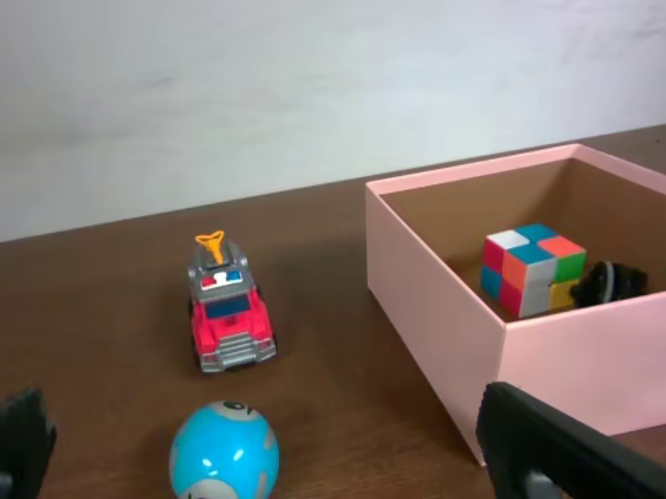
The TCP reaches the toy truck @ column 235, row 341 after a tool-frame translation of 0.9 inches left, 5.2 inches down and 7.6 inches forward.
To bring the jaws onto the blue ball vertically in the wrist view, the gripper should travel 4.7 inches down.
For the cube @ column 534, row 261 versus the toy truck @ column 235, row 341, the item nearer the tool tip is the toy truck.
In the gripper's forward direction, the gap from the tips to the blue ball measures 3.5 inches.
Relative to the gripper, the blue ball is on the left.
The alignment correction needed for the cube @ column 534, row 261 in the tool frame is 7.7 inches right and 3.1 inches down.
